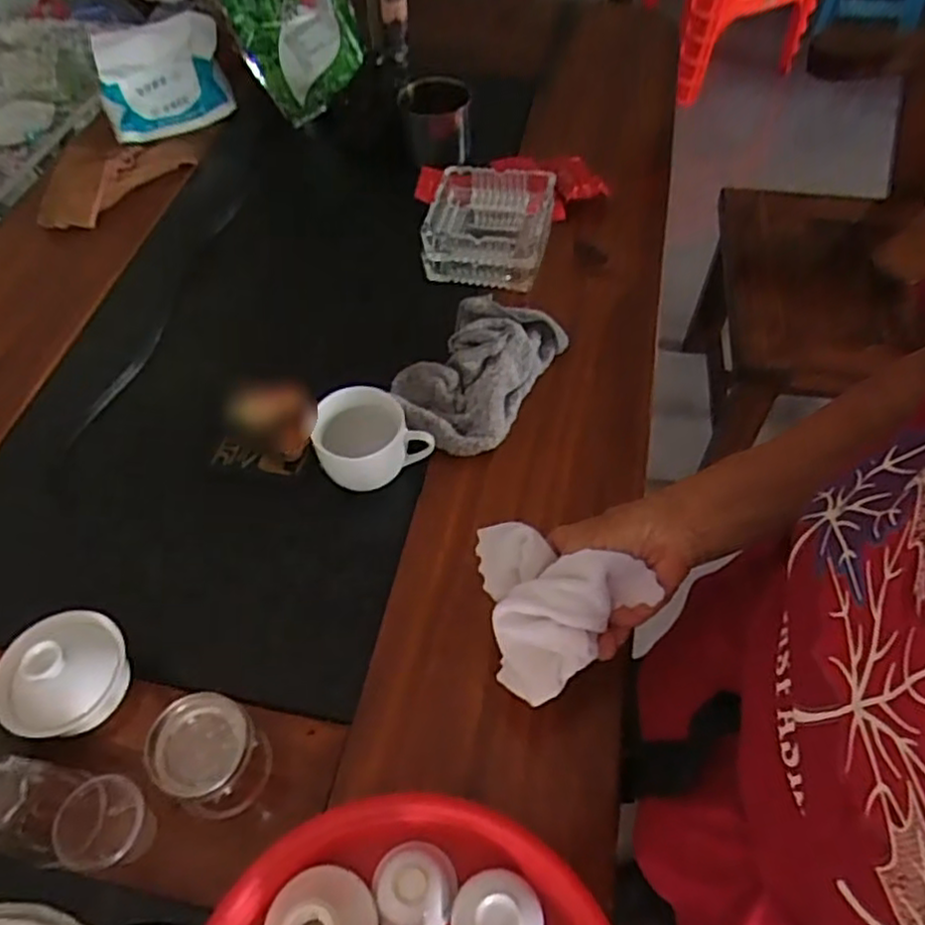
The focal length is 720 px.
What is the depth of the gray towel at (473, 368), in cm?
66.5
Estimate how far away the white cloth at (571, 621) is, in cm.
44.5
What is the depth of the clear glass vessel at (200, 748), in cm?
46.2
